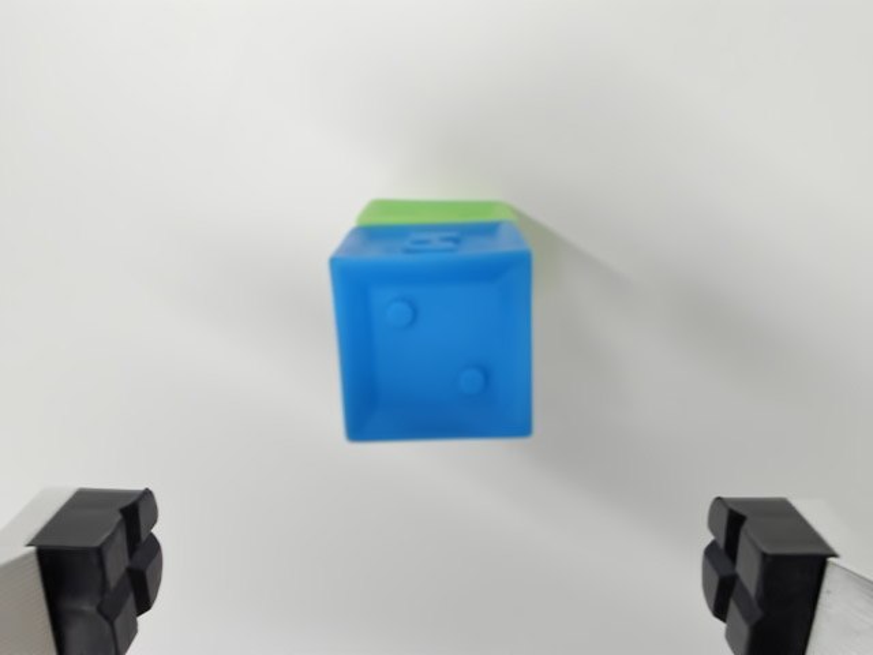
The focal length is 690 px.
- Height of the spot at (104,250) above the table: 0.0 inches
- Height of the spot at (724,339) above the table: 0.0 inches
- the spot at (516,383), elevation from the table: 4.6 inches
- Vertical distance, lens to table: 11.6 inches
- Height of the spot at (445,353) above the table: 4.6 inches
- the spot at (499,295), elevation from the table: 4.5 inches
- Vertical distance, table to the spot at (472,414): 4.6 inches
